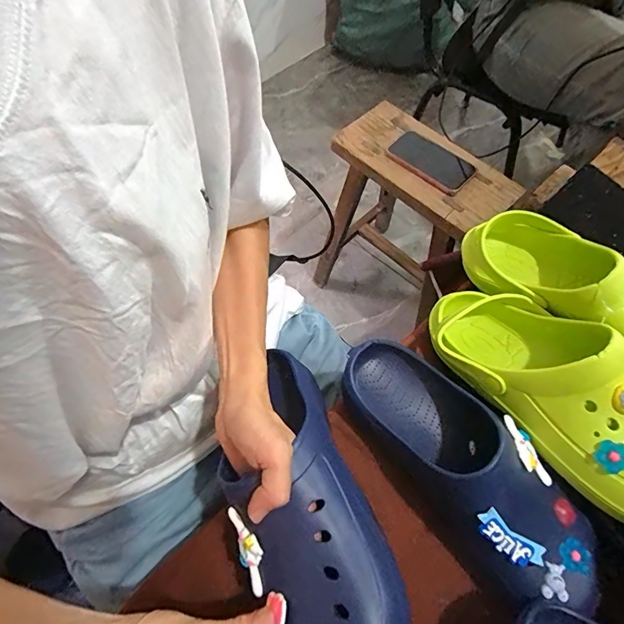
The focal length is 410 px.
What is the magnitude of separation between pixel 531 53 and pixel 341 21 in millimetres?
1158

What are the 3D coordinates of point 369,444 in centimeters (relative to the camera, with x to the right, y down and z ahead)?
(5.9, 13.3, 41.7)

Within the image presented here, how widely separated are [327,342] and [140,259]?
0.36 m

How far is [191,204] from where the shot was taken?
0.27 meters

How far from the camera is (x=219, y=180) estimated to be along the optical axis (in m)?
0.32

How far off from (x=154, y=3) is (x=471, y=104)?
1.71m

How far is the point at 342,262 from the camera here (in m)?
1.29

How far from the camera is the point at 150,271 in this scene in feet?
0.86

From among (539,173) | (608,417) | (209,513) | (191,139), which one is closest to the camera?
(191,139)

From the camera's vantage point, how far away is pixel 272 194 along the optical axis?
364 mm

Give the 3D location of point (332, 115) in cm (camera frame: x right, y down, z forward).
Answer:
(8.6, -79.6, 164.5)

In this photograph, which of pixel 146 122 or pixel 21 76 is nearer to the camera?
pixel 21 76

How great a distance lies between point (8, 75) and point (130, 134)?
0.182 feet

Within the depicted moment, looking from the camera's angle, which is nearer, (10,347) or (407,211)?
(10,347)

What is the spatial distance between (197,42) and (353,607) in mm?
366

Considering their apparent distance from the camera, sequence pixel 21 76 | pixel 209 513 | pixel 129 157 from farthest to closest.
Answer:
pixel 209 513
pixel 129 157
pixel 21 76

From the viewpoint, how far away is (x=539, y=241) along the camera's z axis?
460 mm

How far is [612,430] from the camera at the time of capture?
31.8 centimetres

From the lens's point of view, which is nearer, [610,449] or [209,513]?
[610,449]

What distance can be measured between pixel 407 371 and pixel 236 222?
0.22 meters

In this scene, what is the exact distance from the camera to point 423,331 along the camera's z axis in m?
0.46

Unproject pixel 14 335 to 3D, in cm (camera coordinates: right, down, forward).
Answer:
(-15.5, 1.2, 22.8)

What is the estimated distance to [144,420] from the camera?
42.4 cm
